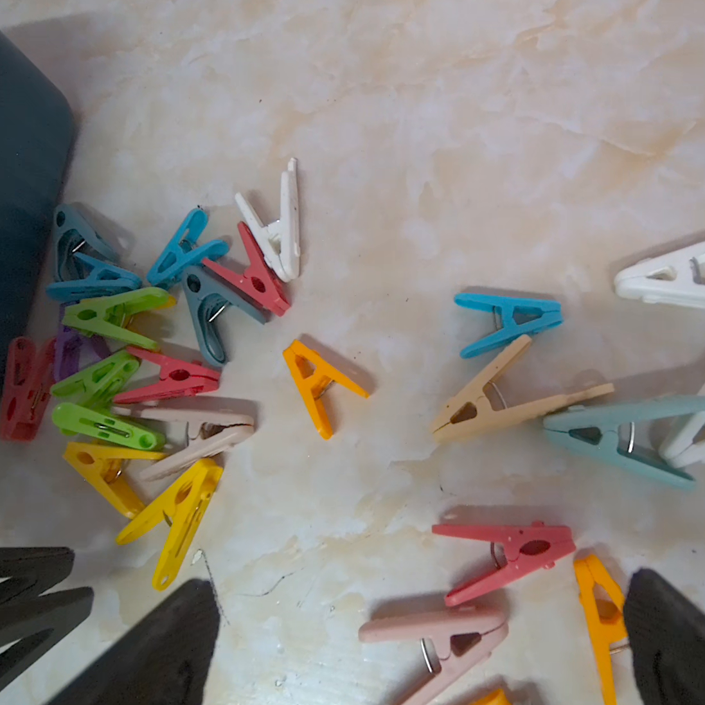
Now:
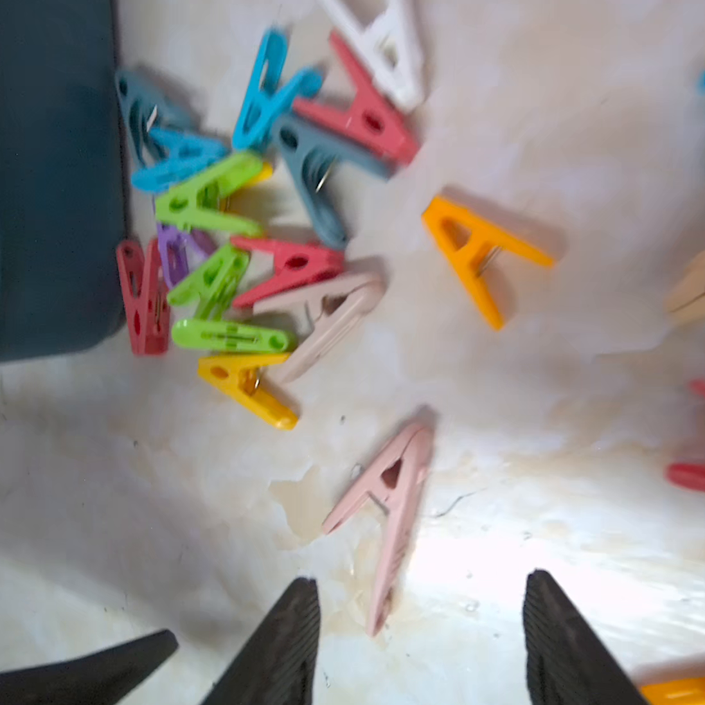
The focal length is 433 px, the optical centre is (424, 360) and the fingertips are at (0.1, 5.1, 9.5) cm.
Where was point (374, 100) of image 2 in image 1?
[263, 270]
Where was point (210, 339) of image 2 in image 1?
[86, 425]
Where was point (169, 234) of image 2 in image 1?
[69, 337]
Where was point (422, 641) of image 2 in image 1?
out of view
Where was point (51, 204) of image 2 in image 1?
out of view
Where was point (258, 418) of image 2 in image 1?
[111, 506]
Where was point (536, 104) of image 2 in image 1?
[368, 294]
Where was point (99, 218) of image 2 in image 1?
[3, 313]
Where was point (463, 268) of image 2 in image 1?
[307, 392]
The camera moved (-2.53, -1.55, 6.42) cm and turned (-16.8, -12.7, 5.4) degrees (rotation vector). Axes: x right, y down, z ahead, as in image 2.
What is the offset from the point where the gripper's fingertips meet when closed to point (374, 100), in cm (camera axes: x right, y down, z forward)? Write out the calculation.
Same point in image 1: (263, 270)
Lens distortion: small, but non-square pixels can throw off triangulation
Estimated depth ~ 16.0 cm
Right of the camera ~ -1.8 cm
Down from the camera ~ -9.0 cm
From the fingertips = (right, down, depth) - fingertips = (-1.8, -9.0, 16.0) - (0.1, 5.1, 9.5) = (-1.9, -14.1, 6.5) cm
Between the fingers? no
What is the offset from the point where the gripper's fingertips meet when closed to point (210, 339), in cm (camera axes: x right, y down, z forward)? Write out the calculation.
Same point in image 1: (86, 425)
Lens distortion: small, but non-square pixels can throw off triangulation
Estimated depth ~ 18.7 cm
Right of the camera = (x - centre x) * depth / focal length = (210 - 424) * 18.7 / 433 = -9.2 cm
Down from the camera = (y - centre y) * depth / focal length = (339 - 360) * 18.7 / 433 = -0.9 cm
From the fingertips = (right, down, depth) - fingertips = (-9.2, -0.9, 18.7) - (0.1, 5.1, 9.5) = (-9.3, -6.0, 9.2) cm
Between the fingers? no
